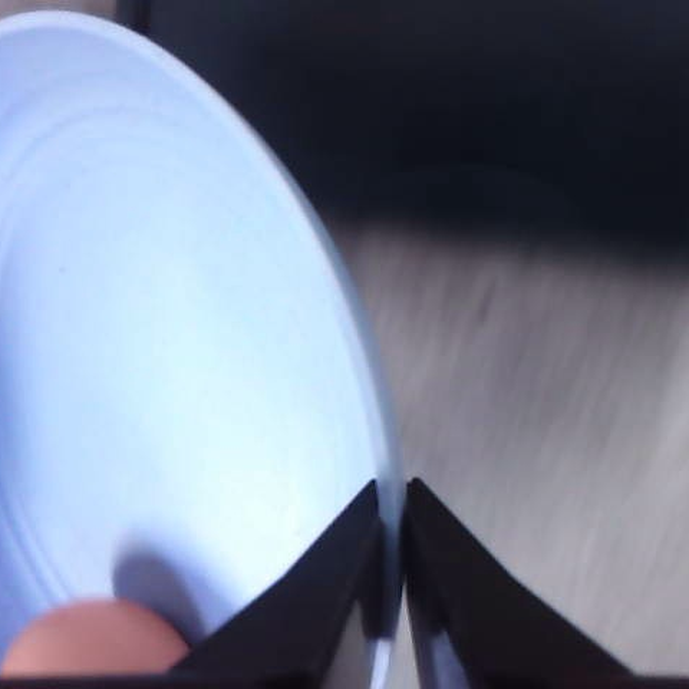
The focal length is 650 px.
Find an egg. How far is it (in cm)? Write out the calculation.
Location: (88, 638)
Opposite edges: (15, 639), (180, 635)
Size in the image = √((180 − 15)² + (639 − 635)²) = 165 px
Real size ≈ 4.5 cm
Distance = focal length × real size ÷ size in the image = 650 × 4.5 ÷ 165 = 17.7 cm
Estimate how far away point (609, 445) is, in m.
0.20
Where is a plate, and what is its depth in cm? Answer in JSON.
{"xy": [155, 409], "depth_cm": 16.8}
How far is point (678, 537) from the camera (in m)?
0.19
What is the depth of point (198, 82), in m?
0.11
